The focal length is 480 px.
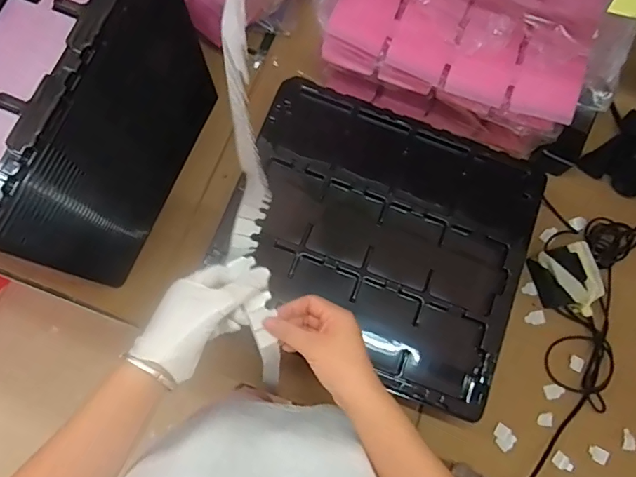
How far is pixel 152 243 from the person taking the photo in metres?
0.691

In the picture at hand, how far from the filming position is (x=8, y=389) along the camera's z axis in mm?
1356

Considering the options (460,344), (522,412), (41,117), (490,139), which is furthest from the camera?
(490,139)

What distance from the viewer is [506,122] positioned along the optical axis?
24.66 inches

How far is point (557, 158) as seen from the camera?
68.8 centimetres

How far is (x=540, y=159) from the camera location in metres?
0.693

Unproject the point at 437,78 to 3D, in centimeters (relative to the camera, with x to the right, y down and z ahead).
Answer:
(14.9, -19.9, 59.3)

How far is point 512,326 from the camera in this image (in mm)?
670

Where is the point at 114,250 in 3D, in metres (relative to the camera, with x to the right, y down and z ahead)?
(-0.257, 0.015, 0.601)

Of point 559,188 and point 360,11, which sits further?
point 559,188

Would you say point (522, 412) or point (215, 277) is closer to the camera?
point (215, 277)

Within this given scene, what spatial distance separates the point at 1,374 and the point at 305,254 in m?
1.221

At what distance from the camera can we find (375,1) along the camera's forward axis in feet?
1.984

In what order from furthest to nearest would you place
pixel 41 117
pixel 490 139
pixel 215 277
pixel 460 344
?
pixel 490 139
pixel 460 344
pixel 215 277
pixel 41 117

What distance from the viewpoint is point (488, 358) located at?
0.569 metres

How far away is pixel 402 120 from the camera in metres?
0.637

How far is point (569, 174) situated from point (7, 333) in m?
1.469

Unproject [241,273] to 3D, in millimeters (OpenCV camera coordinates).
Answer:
(-78, 36, 487)

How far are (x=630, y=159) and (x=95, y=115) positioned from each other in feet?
2.384

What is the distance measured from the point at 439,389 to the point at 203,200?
1.354 ft

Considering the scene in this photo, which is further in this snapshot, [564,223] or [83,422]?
[564,223]

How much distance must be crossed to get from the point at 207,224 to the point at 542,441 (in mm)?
545

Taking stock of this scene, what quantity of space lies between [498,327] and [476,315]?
31mm
